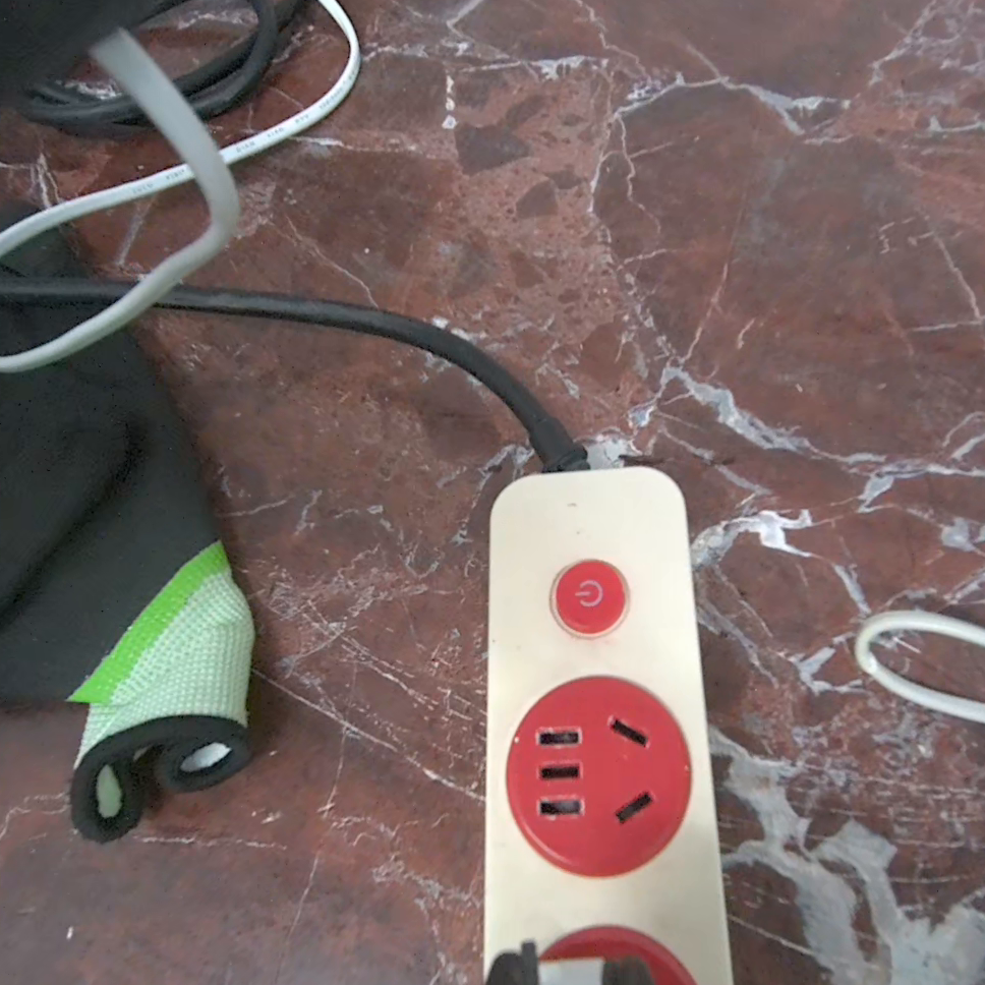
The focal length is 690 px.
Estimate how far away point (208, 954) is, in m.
0.161
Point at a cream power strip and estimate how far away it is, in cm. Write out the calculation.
Pixel: (603, 860)
Opposite edges: (486, 851), (716, 828)
Size in pixels = √((716 − 486)² + (851 − 828)²) = 231 px
Actual size ≈ 4.6 cm
Depth = focal length × actual size ÷ size in pixels = 690 × 4.6 ÷ 231 = 13.7 cm
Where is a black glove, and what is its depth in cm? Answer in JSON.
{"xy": [27, 482], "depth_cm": 19.1}
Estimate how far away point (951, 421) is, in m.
0.192
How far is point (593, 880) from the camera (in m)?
0.133
